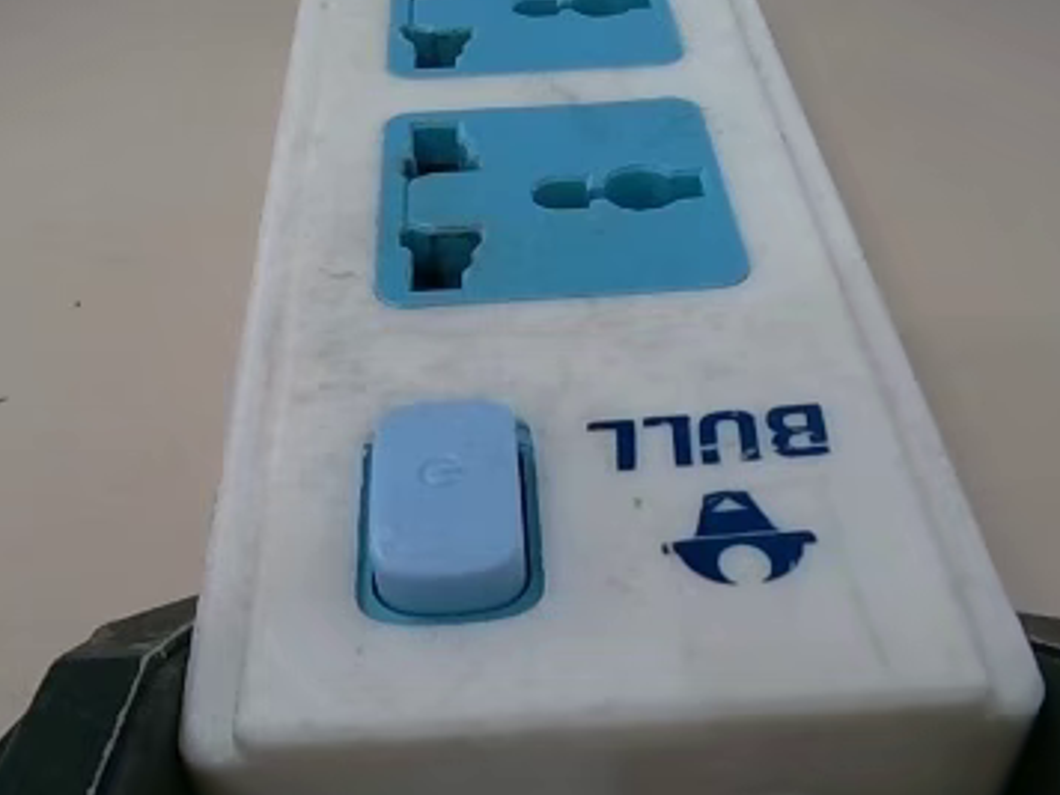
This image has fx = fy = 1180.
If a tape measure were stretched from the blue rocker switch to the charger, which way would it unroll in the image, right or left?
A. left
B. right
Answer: B
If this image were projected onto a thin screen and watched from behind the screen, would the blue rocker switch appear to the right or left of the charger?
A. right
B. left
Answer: A
